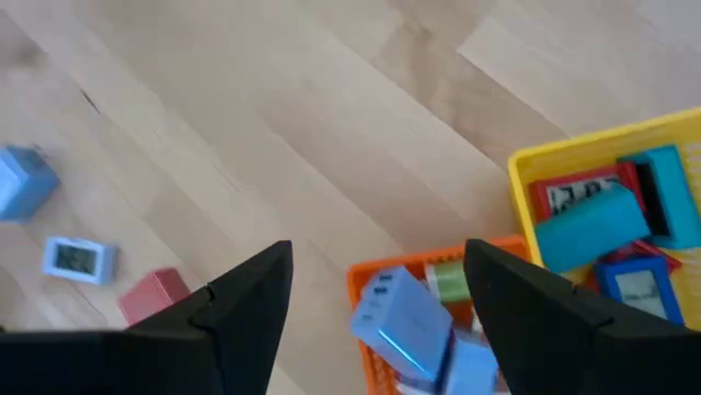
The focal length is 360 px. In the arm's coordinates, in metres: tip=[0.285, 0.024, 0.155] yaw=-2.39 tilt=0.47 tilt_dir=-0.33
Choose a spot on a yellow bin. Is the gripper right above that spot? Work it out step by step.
Yellow bin: pixel (555, 159)
Where the gripper would land: (413, 231)
Offset right in the picture: about 0.088 m
Offset up in the picture: about 0.046 m
Picture right, in the arm's axes = (cos(yaw), sin(yaw)) = (cos(-2.39), sin(-2.39)) = (-0.731, -0.683)
Picture up, in the arm's axes = (-sin(yaw), cos(yaw)) = (0.683, -0.731)
Move = offset right * picture right + offset up * picture up = 0.088 * (-0.731, -0.683) + 0.046 * (0.683, -0.731) = (-0.033, -0.094) m
New position = tip + move = (0.285, 0.024) + (-0.033, -0.094) = (0.252, -0.070) m
Length of the move = sqrt((-0.033)^2 + (-0.094)^2) = 0.100 m
Lined up (within 0.02 m)? 0.100 >= 0.02, so no
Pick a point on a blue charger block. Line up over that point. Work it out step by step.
Blue charger block: pixel (602, 224)
Where the gripper would land: (413, 231)
Offset right in the picture: about 0.117 m
Offset up in the picture: about 0.007 m
Picture right, in the arm's axes = (cos(yaw), sin(yaw)) = (cos(-2.39), sin(-2.39)) = (-0.731, -0.683)
Picture up, in the arm's axes = (-sin(yaw), cos(yaw)) = (0.683, -0.731)
Move = offset right * picture right + offset up * picture up = 0.117 * (-0.731, -0.683) + 0.007 * (0.683, -0.731) = (-0.081, -0.085) m
New position = tip + move = (0.285, 0.024) + (-0.081, -0.085) = (0.204, -0.061) m
Length of the move = sqrt((-0.081)^2 + (-0.085)^2) = 0.117 m
Lined up before moving (within 0.02 m)? 0.117 >= 0.02, so no
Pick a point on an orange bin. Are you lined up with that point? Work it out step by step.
Orange bin: pixel (378, 371)
Where the gripper would land: (413, 231)
Offset right in the picture: about -0.020 m
Offset up in the picture: about -0.088 m
Picture right, in the arm's axes = (cos(yaw), sin(yaw)) = (cos(-2.39), sin(-2.39)) = (-0.731, -0.683)
Picture up, in the arm's axes = (-sin(yaw), cos(yaw)) = (0.683, -0.731)
Move = offset right * picture right + offset up * picture up = -0.020 * (-0.731, -0.683) + (-0.088) * (0.683, -0.731) = (-0.045, 0.078) m
New position = tip + move = (0.285, 0.024) + (-0.045, 0.078) = (0.240, 0.102) m
Length of the move = sqrt((-0.045)^2 + 0.078^2) = 0.090 m
Lined up (within 0.02 m)? 0.090 >= 0.02, so no
